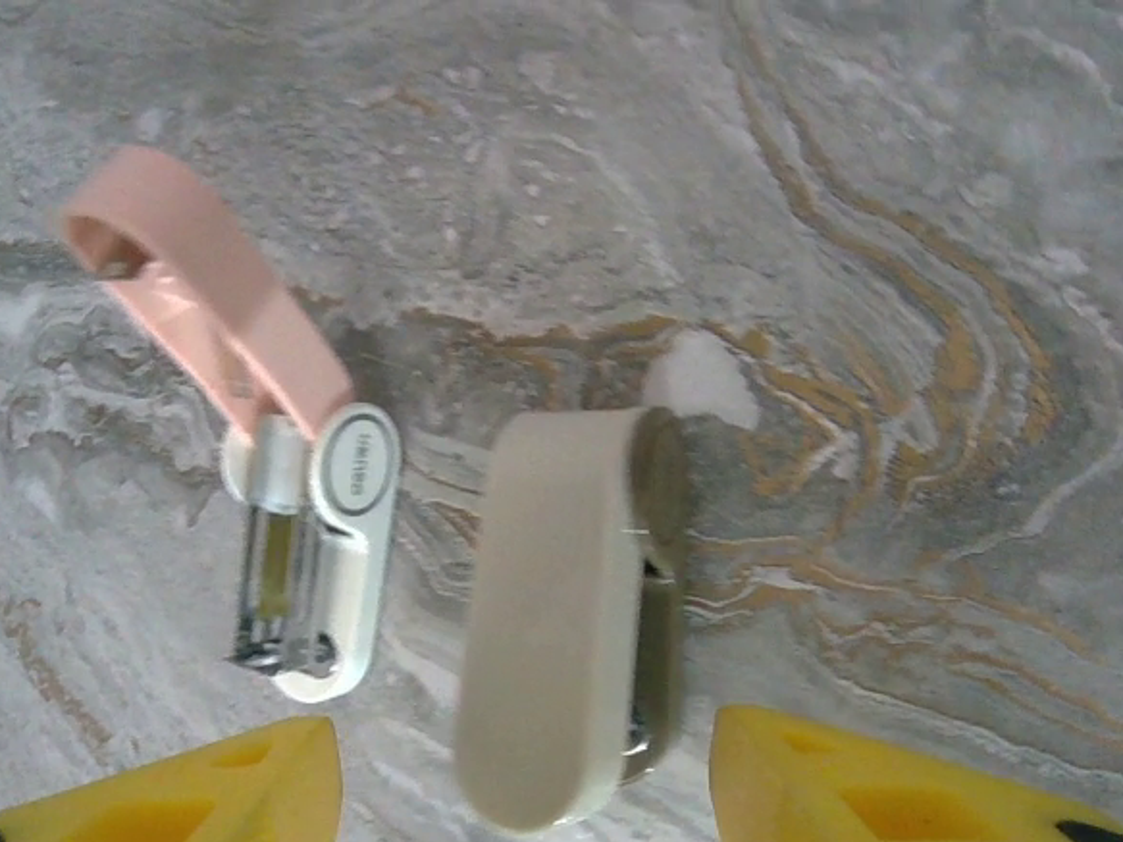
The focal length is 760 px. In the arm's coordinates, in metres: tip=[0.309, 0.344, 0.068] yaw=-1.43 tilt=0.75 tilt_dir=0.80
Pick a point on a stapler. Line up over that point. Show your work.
Stapler: pixel (309, 561)
Going straight down, the gripper lands at: (563, 730)
Error right in the picture ~ -0.067 m
Error up in the picture ~ 0.025 m
Picture right, in the arm's axes = (cos(yaw), sin(yaw)) = (cos(-1.43), sin(-1.43)) = (0.140, -0.990)
Picture up, in the arm's axes = (-sin(yaw), cos(yaw)) = (0.990, 0.140)
Move = error right * picture right + error up * picture up = -0.067 * (0.140, -0.990) + 0.025 * (0.990, 0.140) = (0.015, 0.070) m
New position = tip + move = (0.309, 0.344) + (0.015, 0.070) = (0.324, 0.414) m
Length of the move = sqrt(0.015**2 + 0.070**2) = 0.072 m
Lined up before moving (within 0.02 m)? 0.072 >= 0.02, so no
